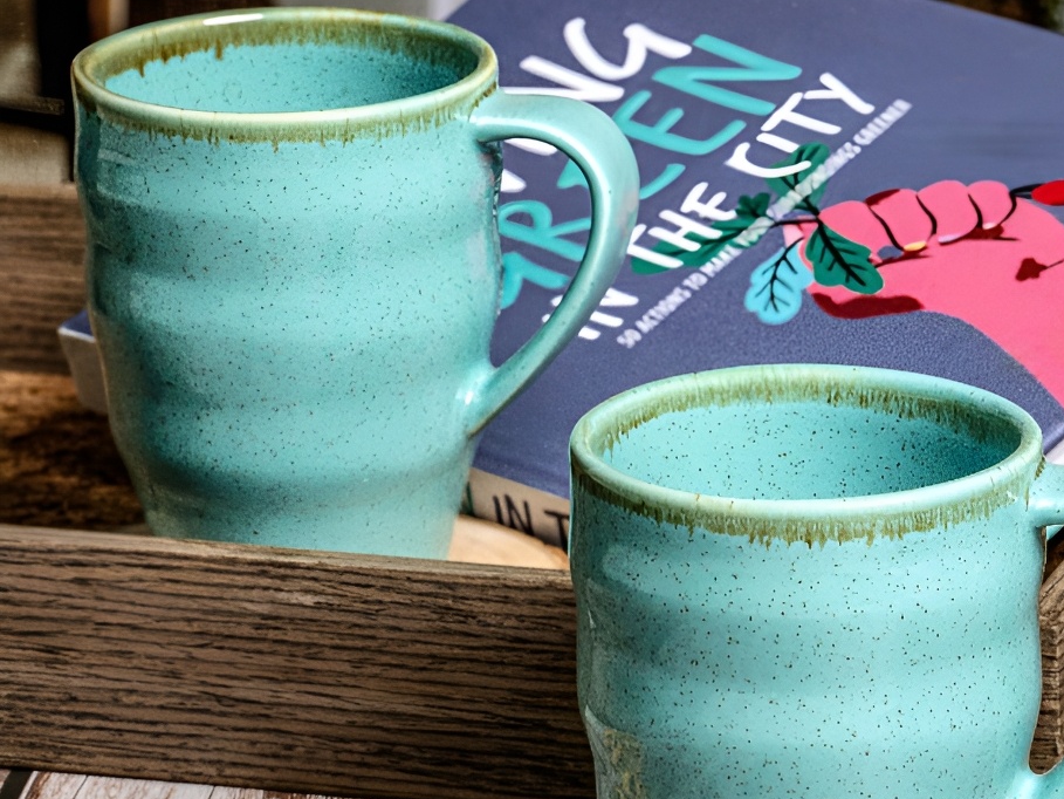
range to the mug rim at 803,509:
56.4 cm
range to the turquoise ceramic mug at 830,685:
57.6 cm
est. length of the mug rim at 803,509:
9.8 cm
